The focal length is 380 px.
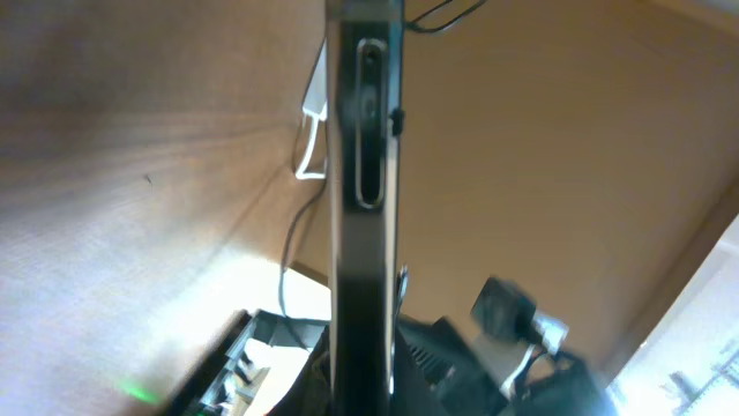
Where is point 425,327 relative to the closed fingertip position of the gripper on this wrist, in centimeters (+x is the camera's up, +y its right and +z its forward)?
(-6.1, 4.6, 20.5)

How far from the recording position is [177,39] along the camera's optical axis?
183 millimetres

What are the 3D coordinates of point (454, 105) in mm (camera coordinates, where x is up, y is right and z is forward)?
(208, 171, 754)

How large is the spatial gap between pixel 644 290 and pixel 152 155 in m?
0.948

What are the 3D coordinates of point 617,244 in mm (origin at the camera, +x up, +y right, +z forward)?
(-74, 521, 782)

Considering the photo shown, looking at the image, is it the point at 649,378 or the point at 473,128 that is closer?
the point at 473,128

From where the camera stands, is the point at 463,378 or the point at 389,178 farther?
the point at 463,378

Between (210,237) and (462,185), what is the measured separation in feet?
1.885

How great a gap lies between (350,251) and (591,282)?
903 mm

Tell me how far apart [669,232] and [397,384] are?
929 millimetres

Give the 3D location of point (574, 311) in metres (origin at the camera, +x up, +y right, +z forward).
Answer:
(-0.228, 0.457, 0.830)

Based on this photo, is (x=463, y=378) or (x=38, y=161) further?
(x=463, y=378)

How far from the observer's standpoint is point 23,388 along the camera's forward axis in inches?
7.15

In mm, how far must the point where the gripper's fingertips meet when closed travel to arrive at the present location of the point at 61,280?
165

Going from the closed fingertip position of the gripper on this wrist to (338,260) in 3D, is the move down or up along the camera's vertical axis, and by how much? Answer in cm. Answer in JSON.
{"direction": "up", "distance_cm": 2.5}

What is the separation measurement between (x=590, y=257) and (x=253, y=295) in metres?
0.688

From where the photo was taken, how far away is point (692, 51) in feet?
2.247

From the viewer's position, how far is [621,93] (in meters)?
0.712

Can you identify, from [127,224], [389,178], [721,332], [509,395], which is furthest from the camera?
[721,332]

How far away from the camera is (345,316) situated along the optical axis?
0.066 m

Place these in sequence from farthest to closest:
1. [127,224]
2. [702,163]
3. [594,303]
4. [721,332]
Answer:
[721,332], [594,303], [702,163], [127,224]

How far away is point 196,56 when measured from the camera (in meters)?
0.204

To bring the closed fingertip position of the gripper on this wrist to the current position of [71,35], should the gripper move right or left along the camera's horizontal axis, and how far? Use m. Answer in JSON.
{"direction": "left", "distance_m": 0.104}

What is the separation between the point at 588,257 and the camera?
797 mm

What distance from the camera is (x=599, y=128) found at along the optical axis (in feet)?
2.400

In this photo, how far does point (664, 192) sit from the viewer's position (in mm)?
746

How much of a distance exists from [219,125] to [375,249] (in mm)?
232
